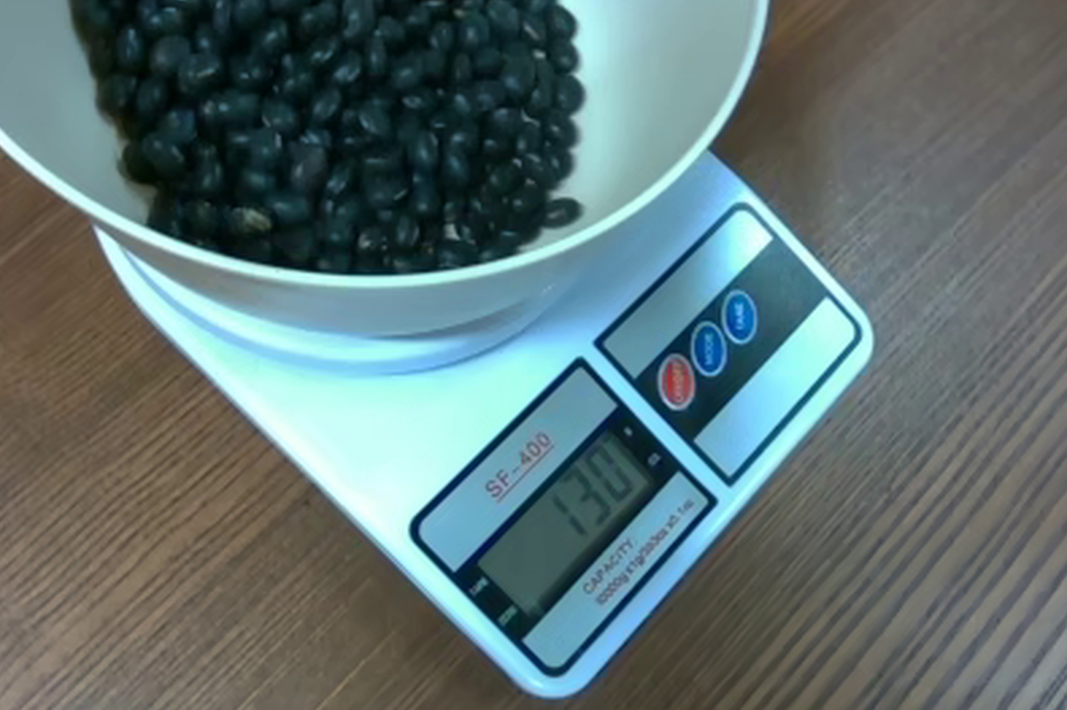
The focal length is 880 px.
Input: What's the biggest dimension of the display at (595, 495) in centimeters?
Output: 5.0
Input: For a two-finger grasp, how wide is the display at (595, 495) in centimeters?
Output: 2.2
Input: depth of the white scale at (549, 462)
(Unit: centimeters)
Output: 23.6
